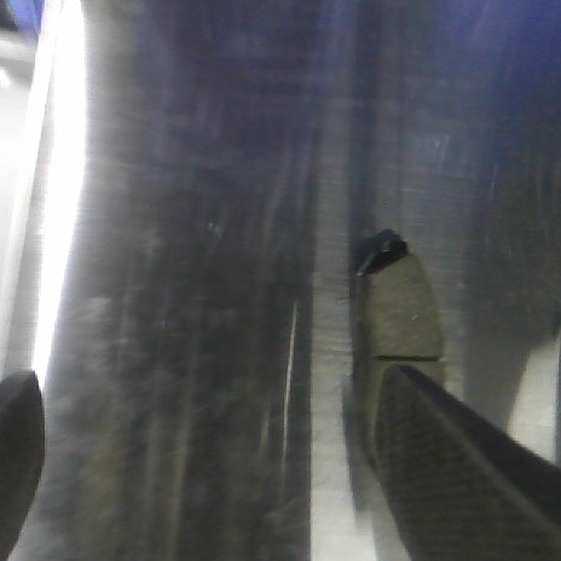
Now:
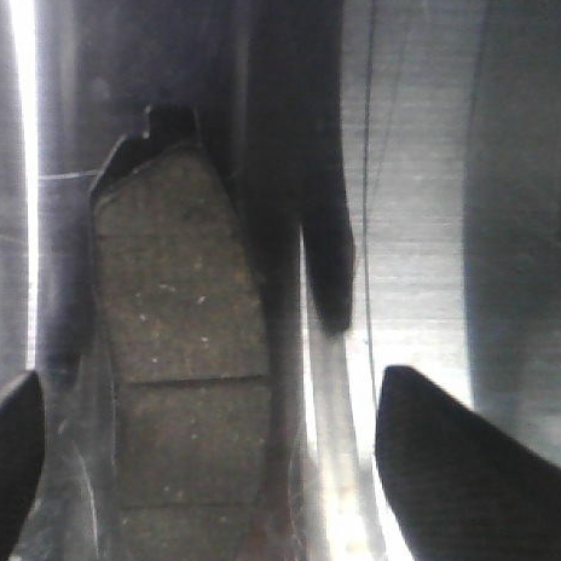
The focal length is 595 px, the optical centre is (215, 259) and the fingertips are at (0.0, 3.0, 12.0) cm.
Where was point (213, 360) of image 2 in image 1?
[419, 347]
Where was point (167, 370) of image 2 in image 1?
[397, 351]
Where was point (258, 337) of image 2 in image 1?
[439, 338]
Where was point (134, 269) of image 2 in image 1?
[386, 301]
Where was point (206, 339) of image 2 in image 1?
[415, 336]
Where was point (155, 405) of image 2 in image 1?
[392, 366]
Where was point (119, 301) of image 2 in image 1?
[378, 315]
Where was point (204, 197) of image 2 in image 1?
[417, 273]
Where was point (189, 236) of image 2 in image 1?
[410, 288]
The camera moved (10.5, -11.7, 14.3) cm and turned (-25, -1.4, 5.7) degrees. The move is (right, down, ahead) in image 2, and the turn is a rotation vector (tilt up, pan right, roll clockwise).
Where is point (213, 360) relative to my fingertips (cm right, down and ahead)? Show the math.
Same point in image 1: (419, 347)
Lens distortion: small
Without the rotation = (419, 347) rotated by (25, 1.4, -5.7) degrees = (439, 59)
Shift in y = 59 - 360 = -301 px
Pixels from centre = 59 - 259 = -200 px
Depth = (focal length * move down - pixels from centre * move ahead) / shift = (595 * (-11.7) - (-200) * 14.3) / (-301) = (-6961.5 - (-2860)) / (-301) = -4101.5 / (-301) = 13.6 cm
Right of the camera = (x - centre x) * depth / focal length = (213 - 215) * 13.6 / 595 = 0.0 cm
Down from the camera = (y - centre y) * depth / focal length = (360 - 259) * 13.6 / 595 = 2.3 cm
From the fingertips = (right, down, depth) - fingertips = (0.0, 2.3, 13.6) - (0.0, 3.0, 12.0) = (0.0, -0.7, 1.6) cm
Between the fingers? no
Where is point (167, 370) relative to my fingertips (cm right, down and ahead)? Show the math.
Same point in image 1: (397, 351)
Lens distortion: small
Without the rotation = (397, 351) rotated by (25, 1.4, -5.7) degrees = (415, 65)
Shift in y = 65 - 370 = -305 px
Pixels from centre = 65 - 259 = -194 px
Depth = (focal length * move down - pixels from centre * move ahead) / shift = (595 * (-11.7) - (-194) * 14.3) / (-305) = (-6961.5 - (-2774.2)) / (-305) = -4187.3 / (-305) = 13.7 cm
Right of the camera = (x - centre x) * depth / focal length = (167 - 215) * 13.7 / 595 = -1.1 cm
Down from the camera = (y - centre y) * depth / focal length = (370 - 259) * 13.7 / 595 = 2.6 cm
From the fingertips = (right, down, depth) - fingertips = (-1.1, 2.6, 13.7) - (0.0, 3.0, 12.0) = (-1.1, -0.4, 1.7) cm
Between the fingers? no
